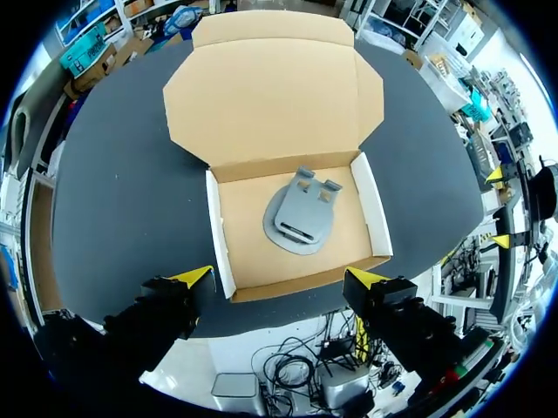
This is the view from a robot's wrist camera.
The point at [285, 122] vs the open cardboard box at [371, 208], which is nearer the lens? The point at [285, 122].
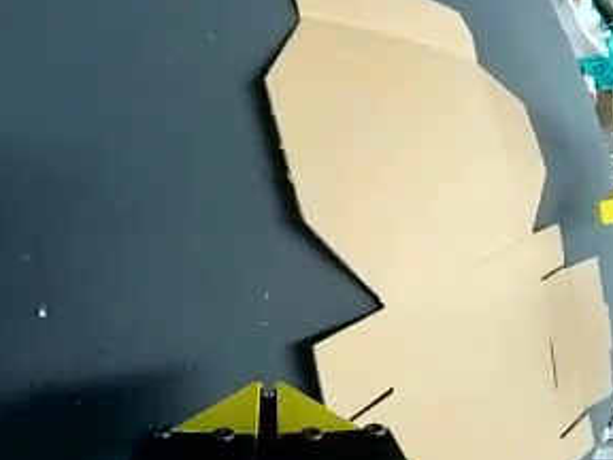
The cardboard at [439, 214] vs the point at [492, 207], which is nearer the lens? The cardboard at [439, 214].
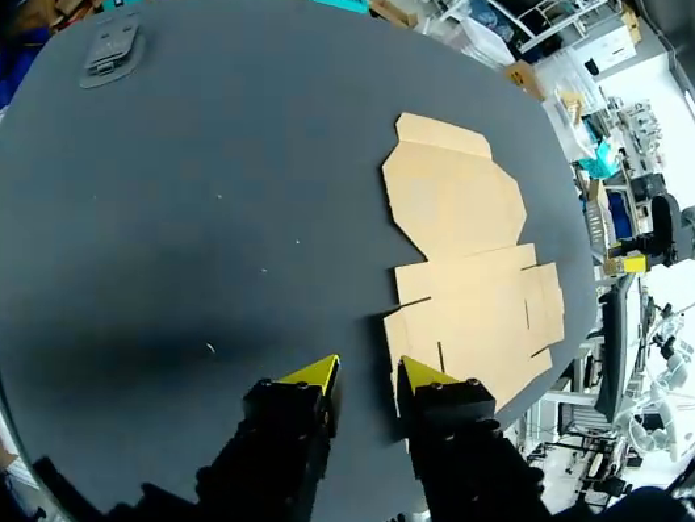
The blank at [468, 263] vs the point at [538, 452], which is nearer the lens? The blank at [468, 263].
